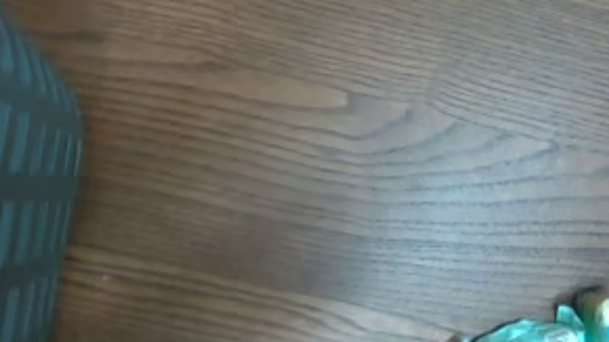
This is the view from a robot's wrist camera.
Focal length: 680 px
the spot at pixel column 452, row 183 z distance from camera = 16.0 inches.
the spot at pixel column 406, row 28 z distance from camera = 16.2 inches.
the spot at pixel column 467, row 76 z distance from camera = 16.1 inches.
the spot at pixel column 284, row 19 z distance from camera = 16.3 inches.
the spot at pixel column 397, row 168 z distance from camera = 16.0 inches.
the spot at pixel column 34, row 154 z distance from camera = 11.7 inches.
